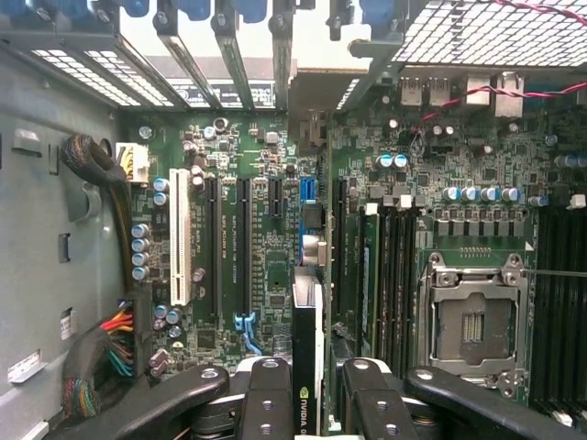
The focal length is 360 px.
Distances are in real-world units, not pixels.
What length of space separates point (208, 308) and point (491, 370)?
0.649ft

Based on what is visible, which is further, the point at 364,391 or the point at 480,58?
the point at 480,58

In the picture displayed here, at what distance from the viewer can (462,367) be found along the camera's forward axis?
0.24 m

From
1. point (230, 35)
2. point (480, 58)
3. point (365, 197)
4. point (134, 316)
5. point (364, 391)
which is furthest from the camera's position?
point (365, 197)

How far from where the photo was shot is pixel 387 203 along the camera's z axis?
221 millimetres

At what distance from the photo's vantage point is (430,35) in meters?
0.17

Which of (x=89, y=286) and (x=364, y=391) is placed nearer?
(x=364, y=391)

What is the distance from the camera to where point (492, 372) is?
0.25 metres

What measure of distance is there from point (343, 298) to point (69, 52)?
196mm

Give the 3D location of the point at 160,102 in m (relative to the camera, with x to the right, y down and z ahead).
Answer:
(-0.078, -0.073, 0.213)

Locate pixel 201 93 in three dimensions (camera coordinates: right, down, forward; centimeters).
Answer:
(-5.0, -7.2, 19.7)

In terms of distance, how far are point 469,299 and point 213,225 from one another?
0.588ft

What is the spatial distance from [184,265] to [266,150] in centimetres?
9.0

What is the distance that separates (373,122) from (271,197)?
0.08 metres

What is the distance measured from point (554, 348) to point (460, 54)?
209mm

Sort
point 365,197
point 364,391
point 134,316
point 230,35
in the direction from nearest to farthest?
point 364,391 < point 230,35 < point 134,316 < point 365,197

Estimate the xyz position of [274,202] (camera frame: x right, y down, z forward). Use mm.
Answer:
(-11, -14, 230)

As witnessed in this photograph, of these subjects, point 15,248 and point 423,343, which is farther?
point 423,343

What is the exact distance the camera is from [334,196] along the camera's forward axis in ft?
0.77

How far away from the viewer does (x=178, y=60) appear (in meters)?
0.15

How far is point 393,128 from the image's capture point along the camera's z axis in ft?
0.77

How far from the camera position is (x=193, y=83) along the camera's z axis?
0.18m

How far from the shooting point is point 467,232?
0.780 ft
